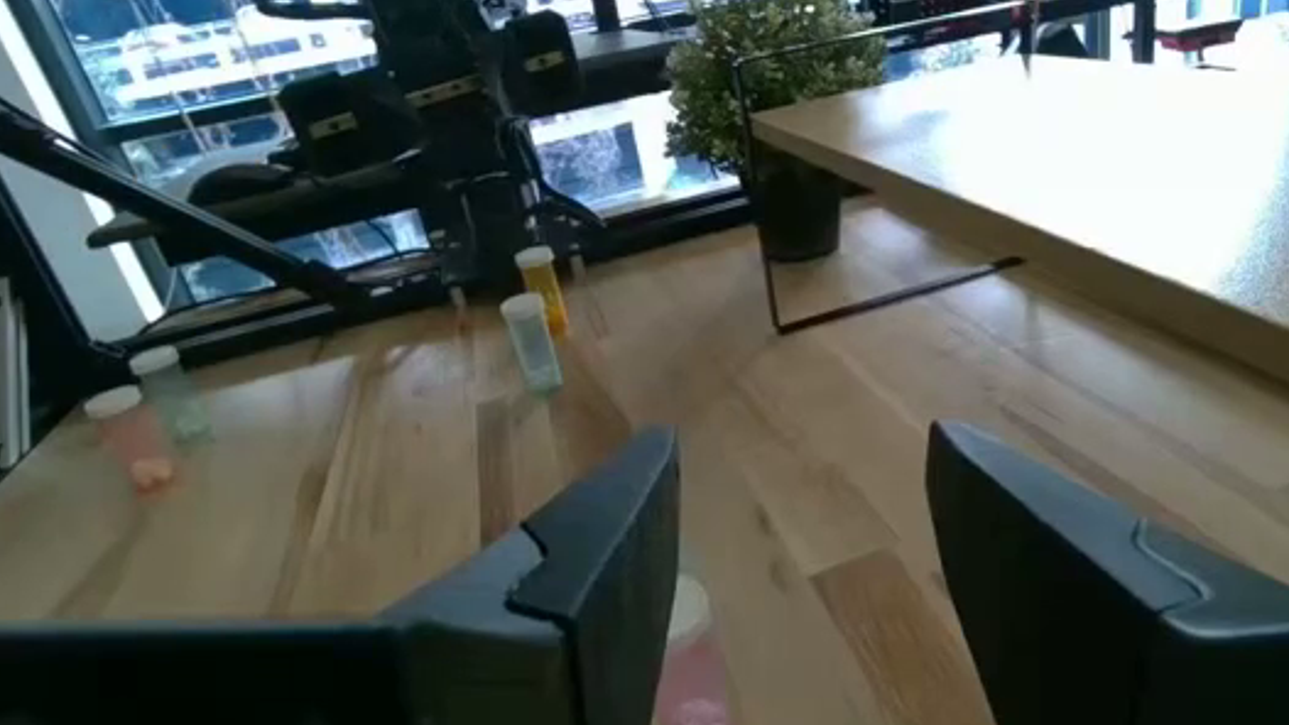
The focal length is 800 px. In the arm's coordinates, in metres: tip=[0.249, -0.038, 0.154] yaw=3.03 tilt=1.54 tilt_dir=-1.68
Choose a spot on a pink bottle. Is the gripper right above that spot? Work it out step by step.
Pink bottle: at (694, 696)
Where the gripper would land: below the picture
Offset right in the picture: about -0.056 m
Offset up in the picture: about 0.119 m
Picture right, in the arm's axes = (cos(yaw), sin(yaw)) = (cos(3.03), sin(3.03)) = (-0.994, 0.111)
Picture up, in the arm's axes = (-sin(yaw), cos(yaw)) = (-0.111, -0.994)
Move = offset right * picture right + offset up * picture up = -0.056 * (-0.994, 0.111) + 0.119 * (-0.111, -0.994) = (0.042, -0.125) m
Target = tip + move = (0.249, -0.038) + (0.042, -0.125) = (0.291, -0.163) m
Distance to move = sqrt(0.042^2 + (-0.125)^2) = 0.132 m
Lined up (within 0.02 m)? 0.132 >= 0.02, so no
